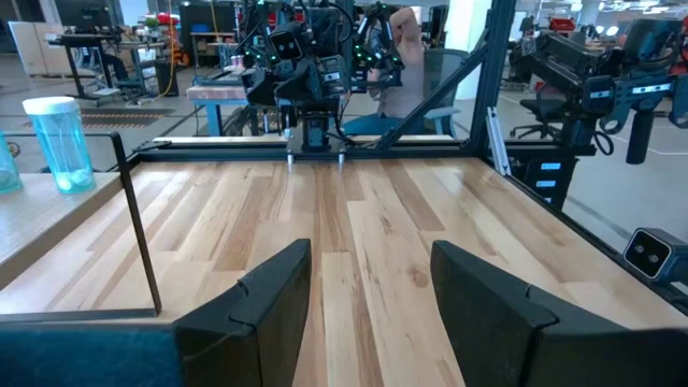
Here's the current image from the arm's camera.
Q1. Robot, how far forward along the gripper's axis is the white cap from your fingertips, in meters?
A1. 0.129

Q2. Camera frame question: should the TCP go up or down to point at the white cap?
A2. up

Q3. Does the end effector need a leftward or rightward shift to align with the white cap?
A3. left

